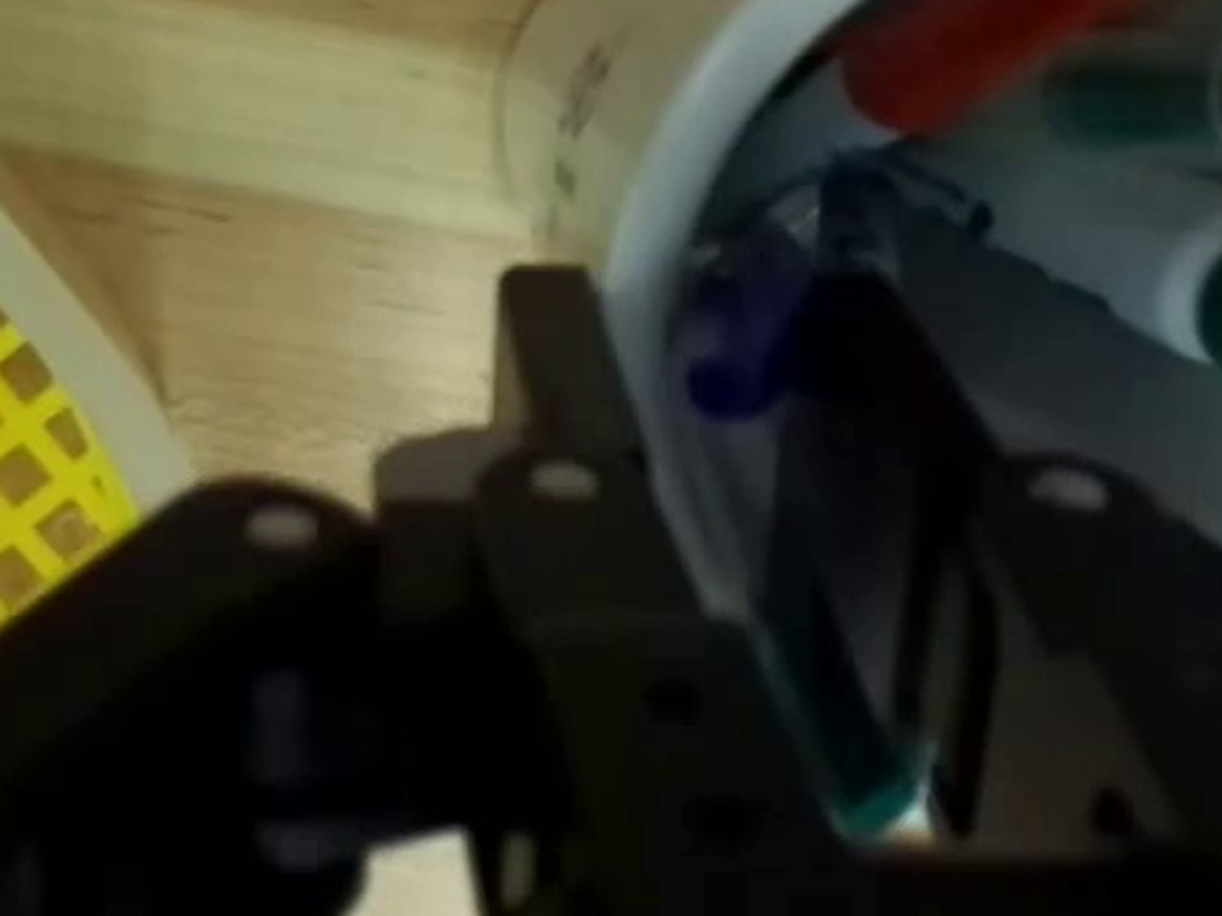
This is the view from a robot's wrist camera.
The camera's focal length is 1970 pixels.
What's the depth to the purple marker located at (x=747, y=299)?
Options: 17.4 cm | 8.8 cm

17.4 cm

